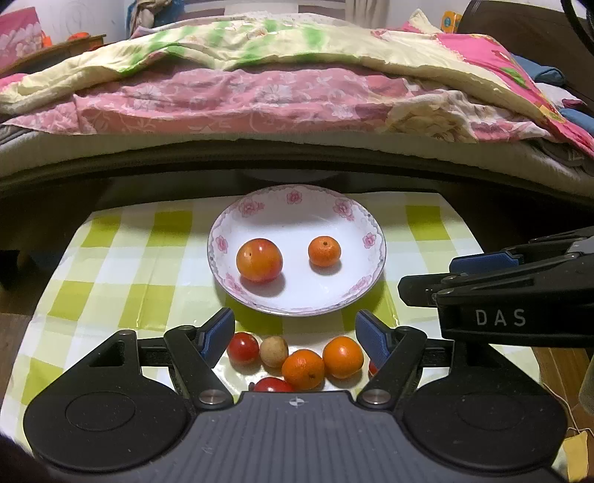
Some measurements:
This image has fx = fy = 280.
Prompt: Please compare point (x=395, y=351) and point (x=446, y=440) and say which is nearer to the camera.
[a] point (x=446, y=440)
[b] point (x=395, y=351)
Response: [a]

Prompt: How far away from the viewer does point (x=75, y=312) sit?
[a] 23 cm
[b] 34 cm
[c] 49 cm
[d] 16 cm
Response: [a]

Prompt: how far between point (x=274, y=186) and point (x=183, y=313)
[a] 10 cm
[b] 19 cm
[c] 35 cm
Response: [b]

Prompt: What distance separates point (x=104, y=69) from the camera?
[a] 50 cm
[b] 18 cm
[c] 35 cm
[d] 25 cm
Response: [d]

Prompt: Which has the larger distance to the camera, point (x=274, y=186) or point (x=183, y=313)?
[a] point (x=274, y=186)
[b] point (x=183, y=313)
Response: [a]

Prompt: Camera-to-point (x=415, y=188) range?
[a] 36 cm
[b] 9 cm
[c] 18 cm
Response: [a]

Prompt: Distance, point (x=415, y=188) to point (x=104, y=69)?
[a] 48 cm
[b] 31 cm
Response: [a]

